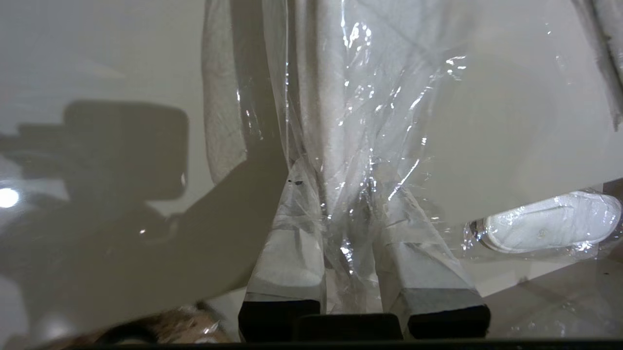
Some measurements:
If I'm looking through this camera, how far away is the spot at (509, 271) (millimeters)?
517 mm.
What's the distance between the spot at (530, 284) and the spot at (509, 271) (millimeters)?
45 mm.
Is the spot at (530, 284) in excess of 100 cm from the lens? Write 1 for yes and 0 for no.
0
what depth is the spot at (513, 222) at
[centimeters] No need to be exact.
45 cm.
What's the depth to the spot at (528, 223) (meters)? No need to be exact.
0.47 m.
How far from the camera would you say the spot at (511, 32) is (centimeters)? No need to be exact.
20 cm.
